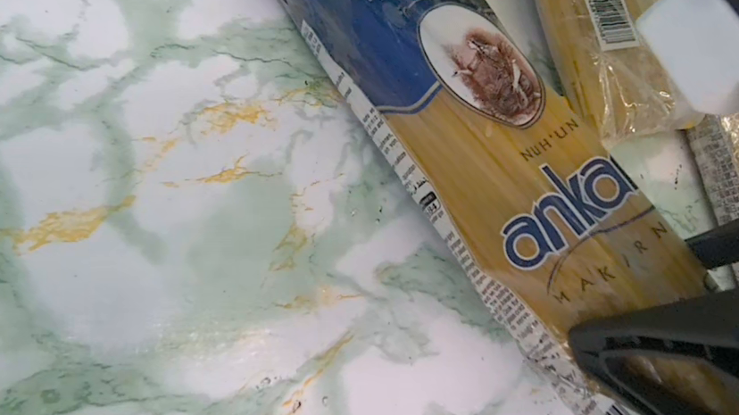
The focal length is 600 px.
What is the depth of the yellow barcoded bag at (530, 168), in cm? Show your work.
True size ≈ 6.2 cm
Edge pixels: (443, 238), (584, 126)
Size in pixels = √((584 − 443)² + (238 − 126)²) = 180 px
Distance = focal length × true size ÷ size in pixels = 600 × 6.2 ÷ 180 = 20.7 cm
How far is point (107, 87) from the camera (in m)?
0.22
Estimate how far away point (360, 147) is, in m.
0.26
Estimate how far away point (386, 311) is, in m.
0.24
